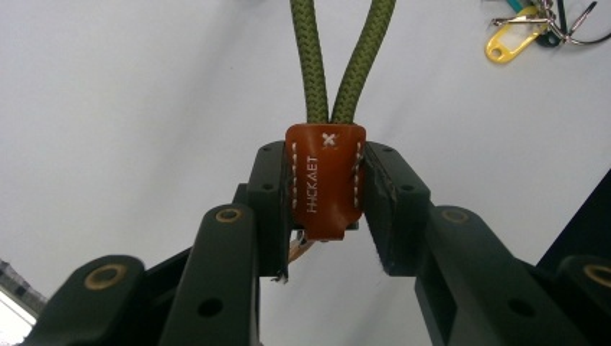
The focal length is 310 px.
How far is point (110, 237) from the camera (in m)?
0.24
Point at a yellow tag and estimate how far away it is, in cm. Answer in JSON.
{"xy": [506, 46], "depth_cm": 23.0}
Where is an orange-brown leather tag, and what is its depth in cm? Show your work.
Position in the image: (324, 146)
Edge pixels: (325, 124), (325, 240)
Span in pixels = 240 - 124 = 116 px
True span ~ 4.0 cm
Distance from the camera = focal length * true span / span in pixels = 310 * 4.0 / 116 = 10.7 cm
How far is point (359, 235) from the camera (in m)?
0.24
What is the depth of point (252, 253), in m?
0.07
